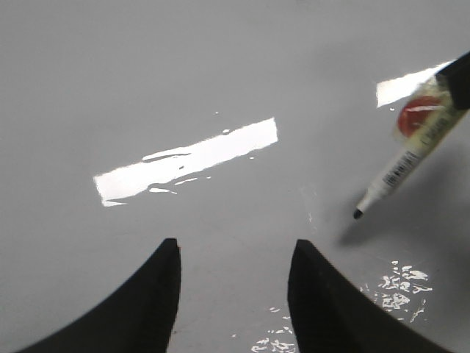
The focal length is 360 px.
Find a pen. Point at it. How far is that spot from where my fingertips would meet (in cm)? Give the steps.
Where the fingertips would meet: pixel (234, 264), depth ≈ 11.6 cm
Pen: pixel (439, 102), depth ≈ 21.3 cm
Ahead = object depth − fingertip depth = 21.3 − 11.6 = 9.7 cm
Right of the fingertips ≈ 12.0 cm
Down from the fingertips ≈ -6.8 cm
Total distance = √(ahead² + right² + down²) = √(9.7² + 12.0² + (-6.8)²) = 16.9 cm
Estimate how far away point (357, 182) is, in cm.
29.6
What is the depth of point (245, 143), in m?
0.285
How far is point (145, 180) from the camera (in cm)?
25.2
